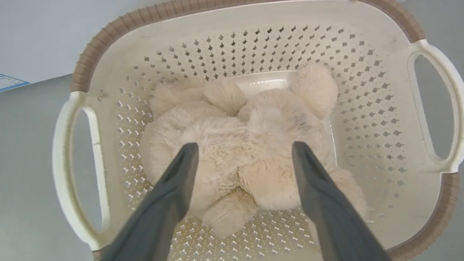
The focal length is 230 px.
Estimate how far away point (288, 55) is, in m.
0.291
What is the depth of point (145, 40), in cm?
20.7
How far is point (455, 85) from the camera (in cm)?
17.4
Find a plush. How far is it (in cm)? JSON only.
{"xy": [245, 130], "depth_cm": 19.2}
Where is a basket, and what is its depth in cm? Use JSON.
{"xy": [243, 34], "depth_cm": 24.1}
